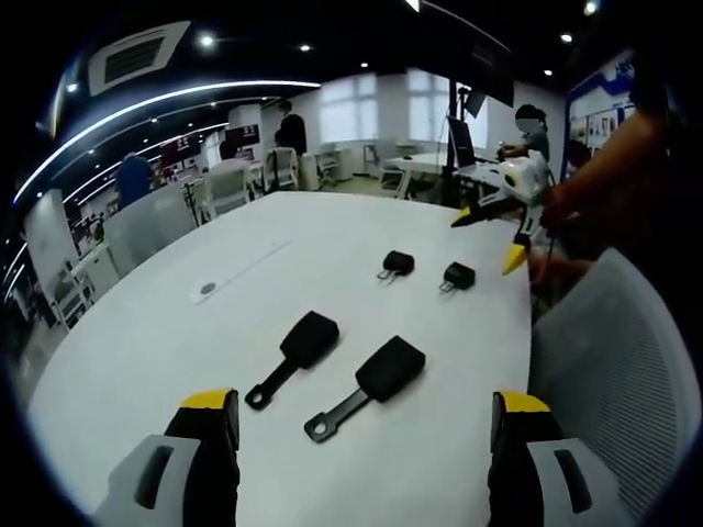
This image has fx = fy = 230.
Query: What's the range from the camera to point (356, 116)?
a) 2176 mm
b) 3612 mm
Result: b
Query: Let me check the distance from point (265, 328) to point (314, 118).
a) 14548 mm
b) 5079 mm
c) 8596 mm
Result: b
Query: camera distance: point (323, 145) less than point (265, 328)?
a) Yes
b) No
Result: b
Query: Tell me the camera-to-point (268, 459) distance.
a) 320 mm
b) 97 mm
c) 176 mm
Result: c
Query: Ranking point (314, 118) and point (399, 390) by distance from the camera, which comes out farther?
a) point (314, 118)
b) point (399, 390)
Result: a
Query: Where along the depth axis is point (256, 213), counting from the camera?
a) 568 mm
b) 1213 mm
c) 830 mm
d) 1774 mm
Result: c
